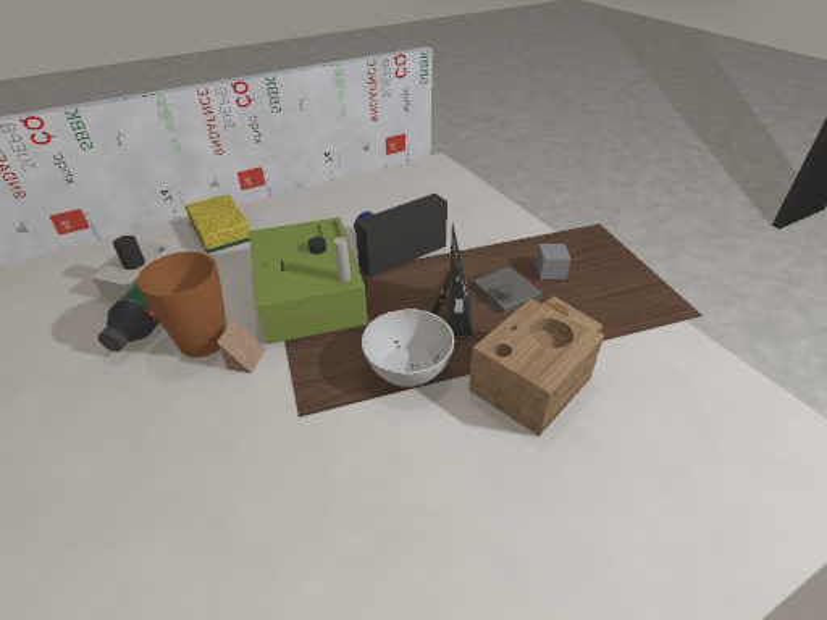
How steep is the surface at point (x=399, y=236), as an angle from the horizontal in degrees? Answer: 90°
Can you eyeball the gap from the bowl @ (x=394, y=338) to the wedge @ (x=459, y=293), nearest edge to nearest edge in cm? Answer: 2 cm
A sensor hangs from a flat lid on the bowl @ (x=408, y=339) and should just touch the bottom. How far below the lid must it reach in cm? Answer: 4 cm
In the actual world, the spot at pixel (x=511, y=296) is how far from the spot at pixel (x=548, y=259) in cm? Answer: 8 cm
